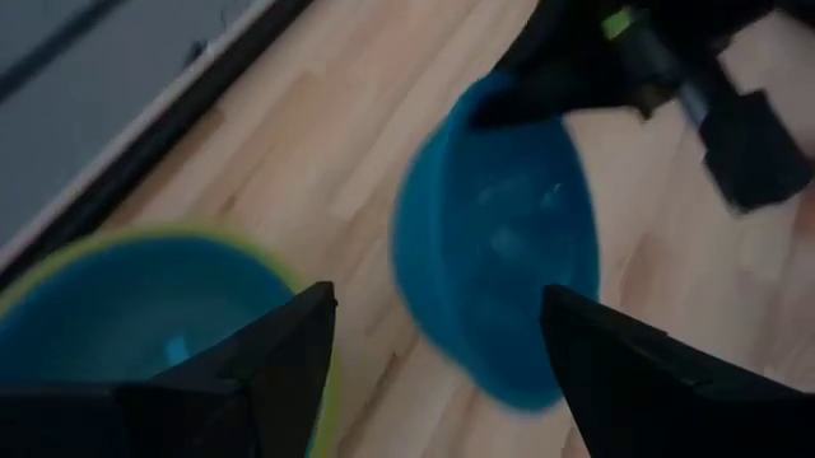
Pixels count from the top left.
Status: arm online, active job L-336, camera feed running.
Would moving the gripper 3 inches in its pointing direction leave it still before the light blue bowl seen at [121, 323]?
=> Yes
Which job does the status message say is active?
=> L-336
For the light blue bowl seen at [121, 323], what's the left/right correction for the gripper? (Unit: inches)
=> left by 7.7
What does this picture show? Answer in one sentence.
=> A blurry view from a robot's gripper shows a blue bowl being tilted over a wooden surface by a dark mechanical gripper, with another blue container with a yellow-green rim nearby.
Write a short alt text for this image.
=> Dark robot grippers working around blue containers on a wooden tabletop.
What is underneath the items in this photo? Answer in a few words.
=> A light wooden surface
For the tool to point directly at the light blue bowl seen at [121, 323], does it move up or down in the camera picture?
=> down
